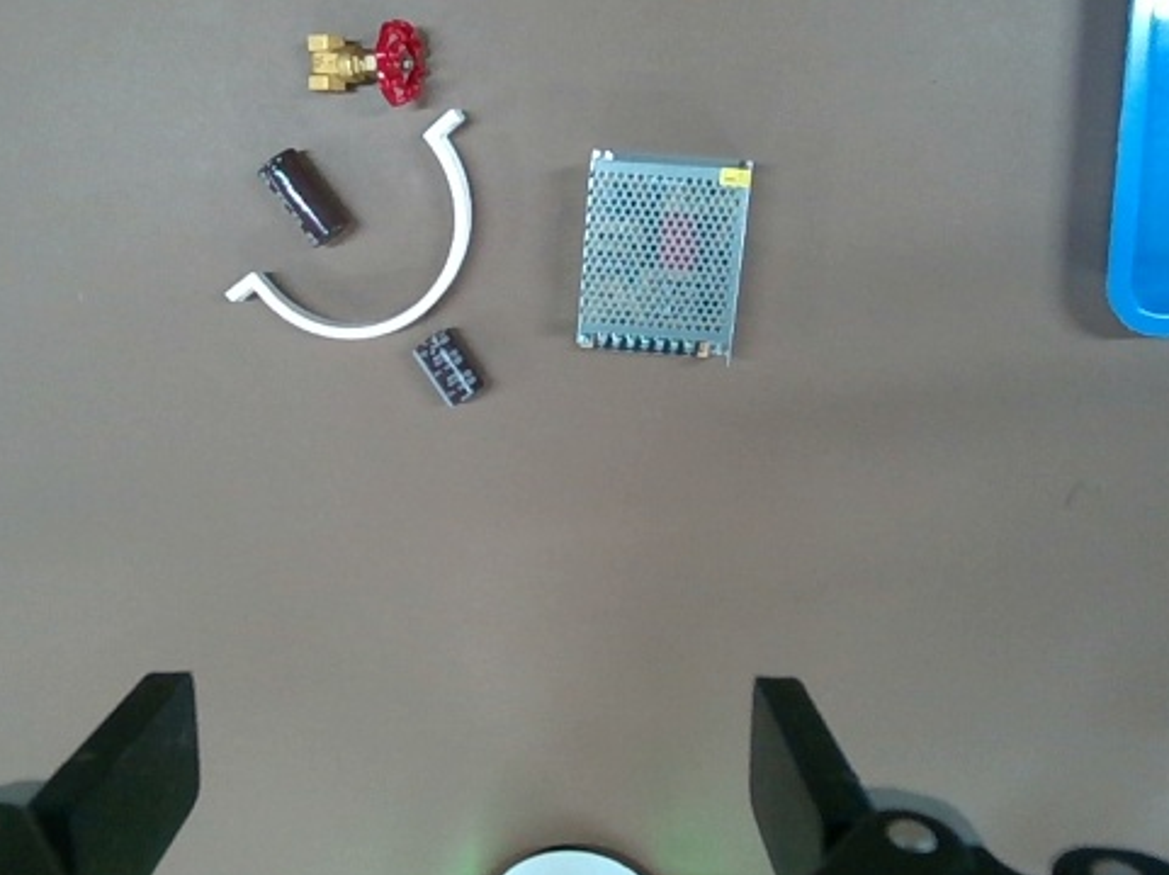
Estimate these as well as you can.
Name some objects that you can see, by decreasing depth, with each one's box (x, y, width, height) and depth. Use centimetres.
- white curved plastic part: [226, 109, 248, 231]; 63.0 cm
- black cylindrical capacitor: [258, 148, 94, 97]; 61.2 cm
- brass valve: [306, 34, 71, 58]; 59.3 cm

